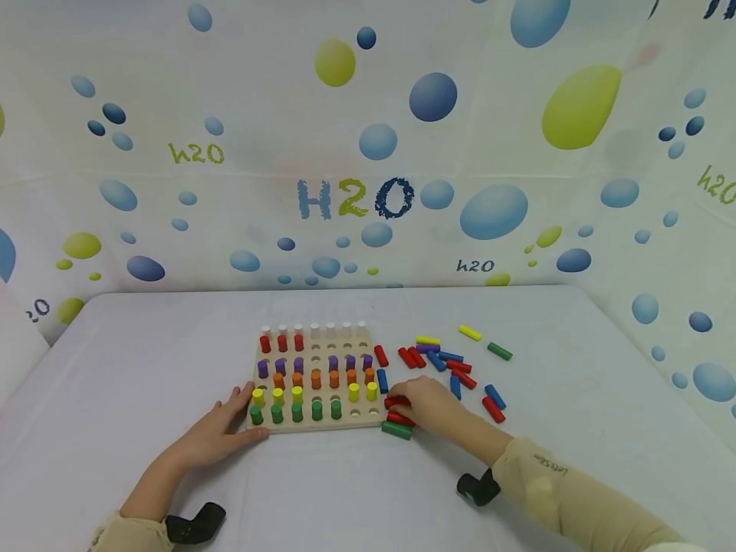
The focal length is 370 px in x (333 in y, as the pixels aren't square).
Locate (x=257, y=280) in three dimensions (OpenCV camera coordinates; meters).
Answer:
(-0.226, 0.011, 0.748)

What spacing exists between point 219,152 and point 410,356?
470 mm

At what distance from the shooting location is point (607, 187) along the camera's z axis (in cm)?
67.8

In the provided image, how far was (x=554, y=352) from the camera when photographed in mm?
654

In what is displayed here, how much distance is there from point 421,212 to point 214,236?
1.243 ft

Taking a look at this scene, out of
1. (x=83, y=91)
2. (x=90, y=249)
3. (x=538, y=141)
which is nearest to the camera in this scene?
(x=83, y=91)

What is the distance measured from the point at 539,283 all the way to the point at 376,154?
506 mm

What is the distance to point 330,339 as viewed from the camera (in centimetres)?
61.9

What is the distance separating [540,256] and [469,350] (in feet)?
0.995

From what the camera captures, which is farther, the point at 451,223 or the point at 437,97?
the point at 451,223

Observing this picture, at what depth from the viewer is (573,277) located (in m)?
0.821

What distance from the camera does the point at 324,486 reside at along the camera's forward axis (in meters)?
0.440

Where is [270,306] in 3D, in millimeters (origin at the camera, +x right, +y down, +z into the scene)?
(-185, 65, 692)

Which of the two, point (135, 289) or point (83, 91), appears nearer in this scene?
point (83, 91)

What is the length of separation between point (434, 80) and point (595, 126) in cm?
27.3

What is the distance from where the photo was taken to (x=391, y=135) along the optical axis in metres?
0.556

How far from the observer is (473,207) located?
2.193 feet

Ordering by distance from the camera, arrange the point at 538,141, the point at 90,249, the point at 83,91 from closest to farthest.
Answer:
the point at 83,91
the point at 538,141
the point at 90,249

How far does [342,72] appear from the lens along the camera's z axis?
48.7cm

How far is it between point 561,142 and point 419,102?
246 millimetres

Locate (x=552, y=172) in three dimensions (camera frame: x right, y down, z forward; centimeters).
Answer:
(32.0, -19.9, 64.2)

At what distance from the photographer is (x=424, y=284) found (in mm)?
796
